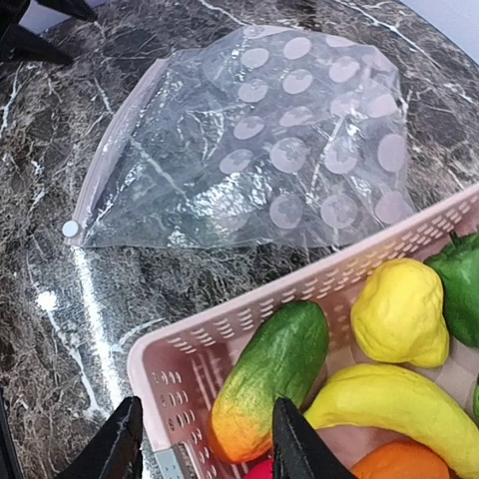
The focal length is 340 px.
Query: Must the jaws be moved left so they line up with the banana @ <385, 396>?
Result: no
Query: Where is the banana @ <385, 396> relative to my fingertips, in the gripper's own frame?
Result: 10.3 centimeters to the right, 6.5 centimeters down, 4.8 centimeters forward
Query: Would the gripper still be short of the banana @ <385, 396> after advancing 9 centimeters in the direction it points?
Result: no
